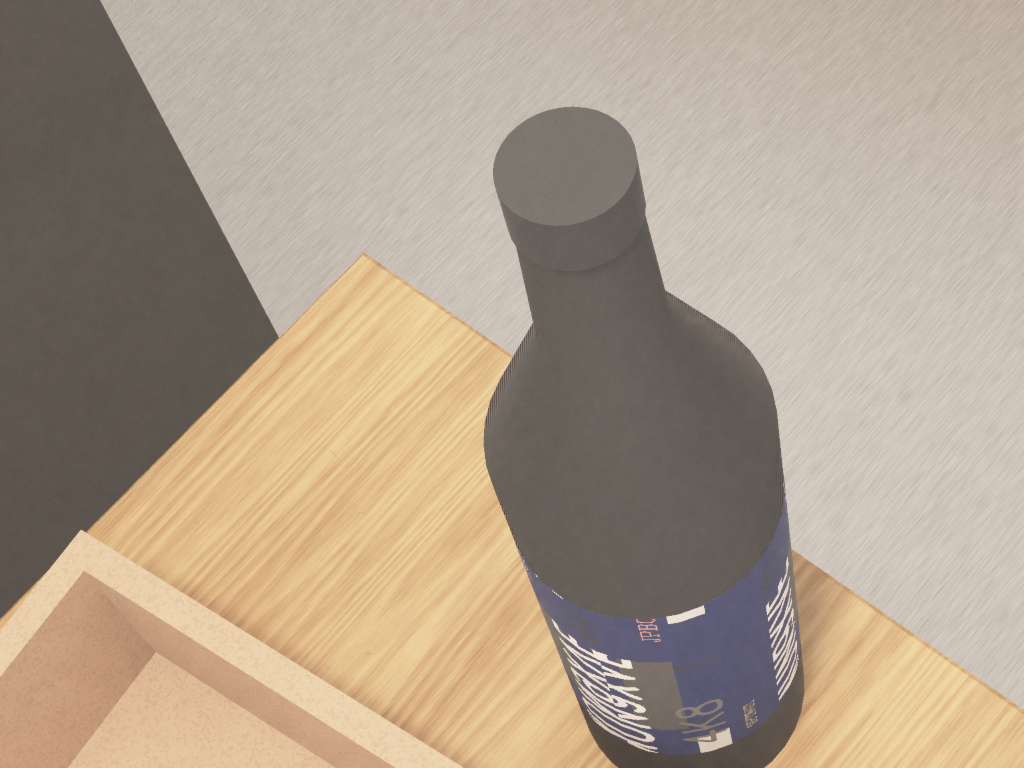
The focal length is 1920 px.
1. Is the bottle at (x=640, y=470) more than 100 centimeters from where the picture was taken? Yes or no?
No
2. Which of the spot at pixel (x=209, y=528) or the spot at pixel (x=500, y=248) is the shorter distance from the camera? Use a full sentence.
Of the spot at pixel (x=209, y=528) and the spot at pixel (x=500, y=248), the camera is closer to the spot at pixel (x=209, y=528).
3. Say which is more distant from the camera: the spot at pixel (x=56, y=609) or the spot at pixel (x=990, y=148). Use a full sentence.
In this photo, of the spot at pixel (x=56, y=609) and the spot at pixel (x=990, y=148), the more distant one is the spot at pixel (x=990, y=148).
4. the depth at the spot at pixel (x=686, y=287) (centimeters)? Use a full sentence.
The range from the camera to the spot at pixel (x=686, y=287) is 184.8 centimeters.
